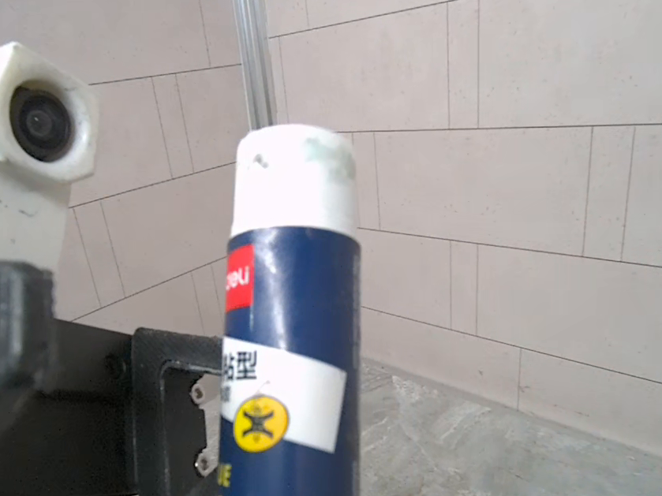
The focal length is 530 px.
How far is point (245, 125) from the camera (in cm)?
84.6
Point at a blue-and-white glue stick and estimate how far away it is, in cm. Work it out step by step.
Pixel: (289, 427)
Edges: (221, 428), (357, 428)
Size in the image = 357 − 221 = 136 px
Physical size ≈ 2.1 cm
Distance from the camera = focal length × physical size ÷ size in the image = 530 × 2.1 ÷ 136 = 8.2 cm
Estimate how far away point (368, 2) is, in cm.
67.4
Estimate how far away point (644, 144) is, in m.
0.519
